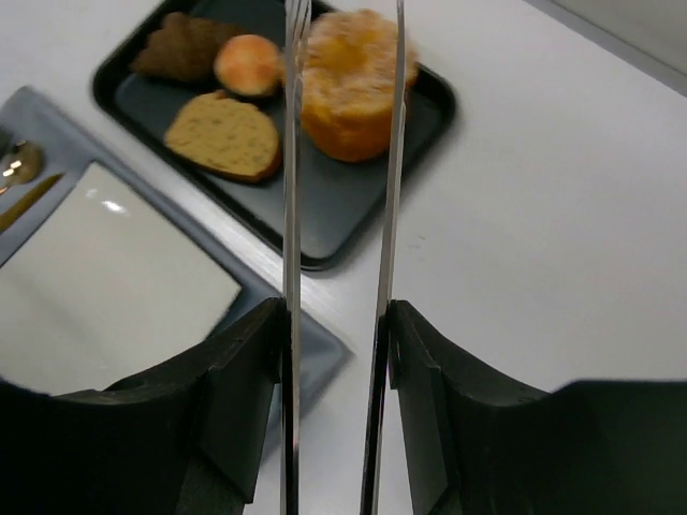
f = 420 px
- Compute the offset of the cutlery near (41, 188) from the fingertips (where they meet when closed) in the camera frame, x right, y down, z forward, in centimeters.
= -32.2, -8.9, 29.0
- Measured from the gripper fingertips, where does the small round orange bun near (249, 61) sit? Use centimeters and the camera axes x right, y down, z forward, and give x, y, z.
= -9.7, -21.1, 26.9
